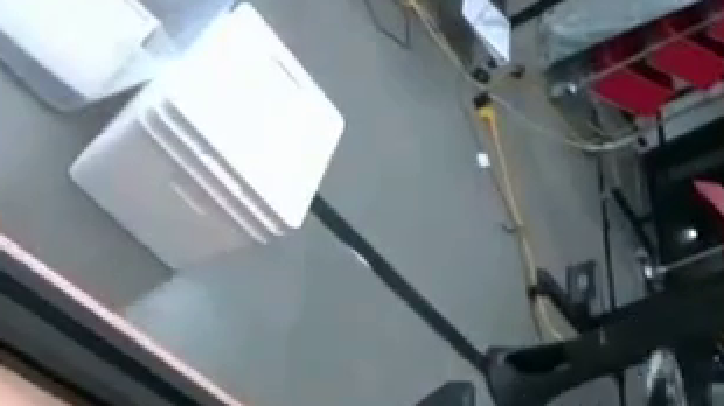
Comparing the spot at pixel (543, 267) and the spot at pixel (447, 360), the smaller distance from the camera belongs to the spot at pixel (447, 360).
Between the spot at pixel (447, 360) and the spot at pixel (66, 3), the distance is 126 cm.
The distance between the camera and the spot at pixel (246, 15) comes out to 149 cm.
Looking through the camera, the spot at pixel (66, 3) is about 135 cm away.
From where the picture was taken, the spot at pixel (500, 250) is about 266 cm away.
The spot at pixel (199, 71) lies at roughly 132 cm from the camera.
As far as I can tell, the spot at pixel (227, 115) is 133 cm from the camera.
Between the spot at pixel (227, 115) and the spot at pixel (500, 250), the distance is 154 cm.
